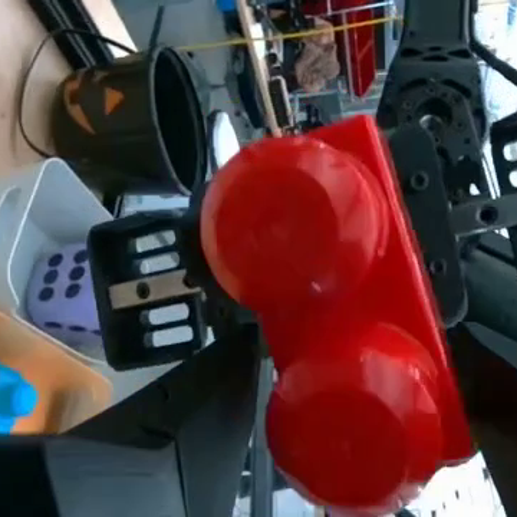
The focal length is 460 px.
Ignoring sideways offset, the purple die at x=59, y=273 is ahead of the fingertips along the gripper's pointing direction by 32.0 cm.
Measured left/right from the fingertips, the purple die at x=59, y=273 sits 25.7 cm left.
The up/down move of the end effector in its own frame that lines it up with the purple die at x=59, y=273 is 11.4 cm down.
